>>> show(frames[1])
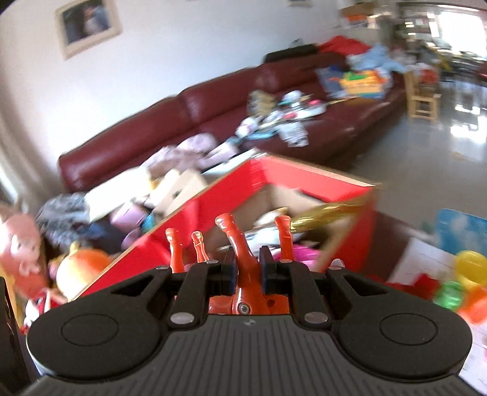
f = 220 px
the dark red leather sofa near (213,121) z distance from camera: 5 ft
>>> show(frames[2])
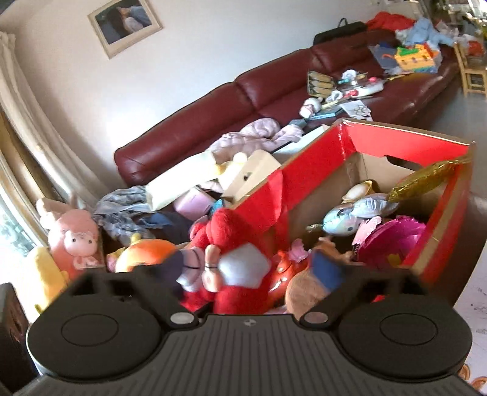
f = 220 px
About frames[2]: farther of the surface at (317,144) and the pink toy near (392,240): the surface at (317,144)
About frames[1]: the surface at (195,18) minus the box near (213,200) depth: 3 ft
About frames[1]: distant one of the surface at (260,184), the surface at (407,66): the surface at (407,66)
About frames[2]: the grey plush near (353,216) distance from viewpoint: 1 ft
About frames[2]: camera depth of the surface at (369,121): 1 ft
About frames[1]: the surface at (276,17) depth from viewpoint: 5 ft
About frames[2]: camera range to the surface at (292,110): 4 ft
